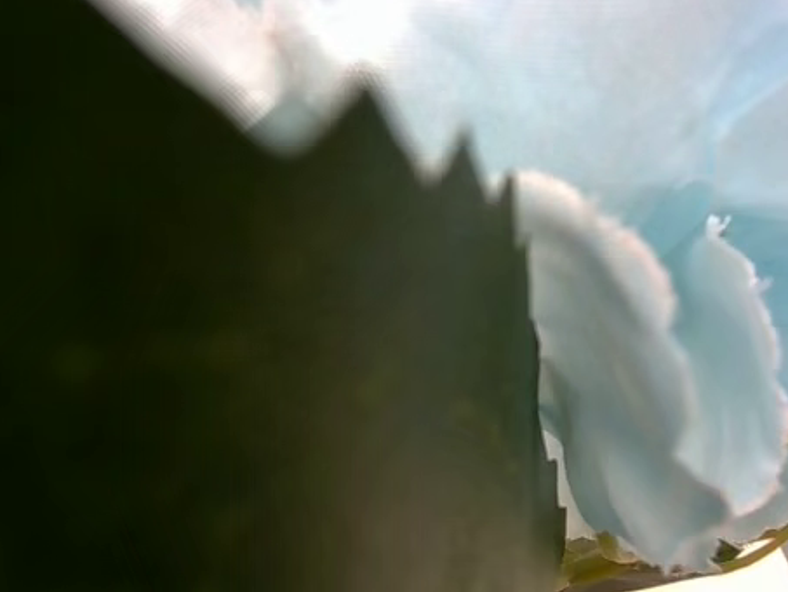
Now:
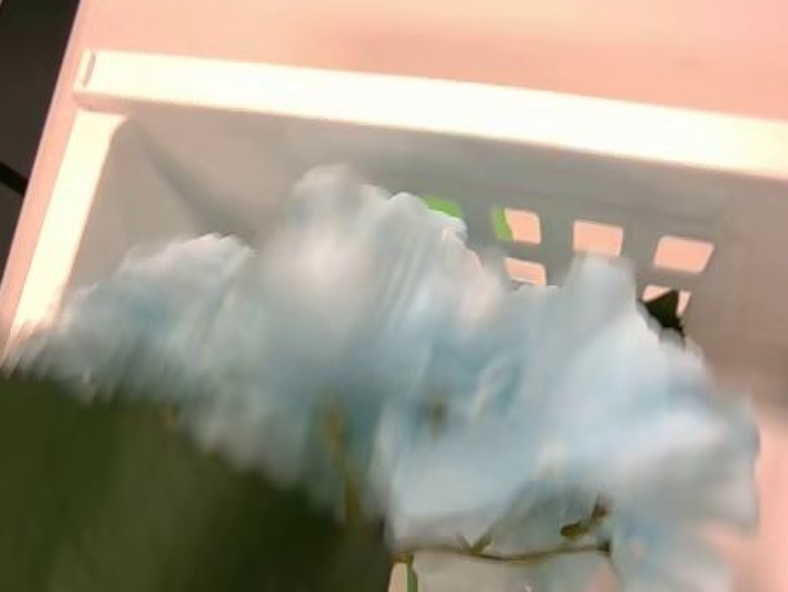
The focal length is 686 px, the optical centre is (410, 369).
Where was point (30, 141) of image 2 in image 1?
out of view
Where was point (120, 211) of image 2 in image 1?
out of view
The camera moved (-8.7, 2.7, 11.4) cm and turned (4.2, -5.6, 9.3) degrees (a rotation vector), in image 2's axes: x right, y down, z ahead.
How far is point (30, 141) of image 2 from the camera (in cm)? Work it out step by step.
Match in image 1: out of view, so can't triangulate
Depth by eye ~ 129.6 cm
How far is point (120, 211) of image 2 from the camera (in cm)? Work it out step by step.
Match in image 1: out of view, so can't triangulate
Depth by eye ~ 22.2 cm
